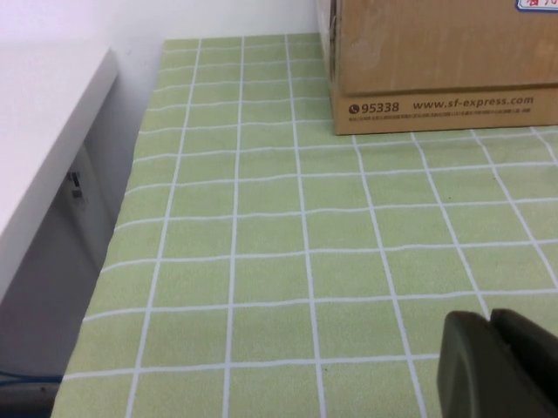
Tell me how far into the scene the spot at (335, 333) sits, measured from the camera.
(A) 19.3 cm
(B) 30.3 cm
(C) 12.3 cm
B
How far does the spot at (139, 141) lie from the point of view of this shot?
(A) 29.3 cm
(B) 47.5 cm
B
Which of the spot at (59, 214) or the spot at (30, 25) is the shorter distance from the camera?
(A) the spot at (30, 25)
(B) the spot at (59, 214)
A
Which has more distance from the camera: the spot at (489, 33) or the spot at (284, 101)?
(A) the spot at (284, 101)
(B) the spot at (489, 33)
A
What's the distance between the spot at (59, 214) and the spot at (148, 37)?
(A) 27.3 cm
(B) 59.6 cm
A
